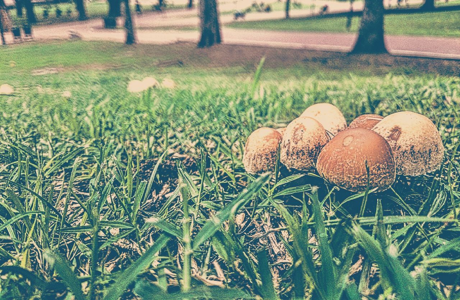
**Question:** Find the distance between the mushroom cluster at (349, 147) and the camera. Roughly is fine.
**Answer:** 0.30 meters.

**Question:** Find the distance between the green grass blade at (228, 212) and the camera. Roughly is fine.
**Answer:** 0.26 meters.

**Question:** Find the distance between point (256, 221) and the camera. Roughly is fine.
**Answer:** 0.32 meters.

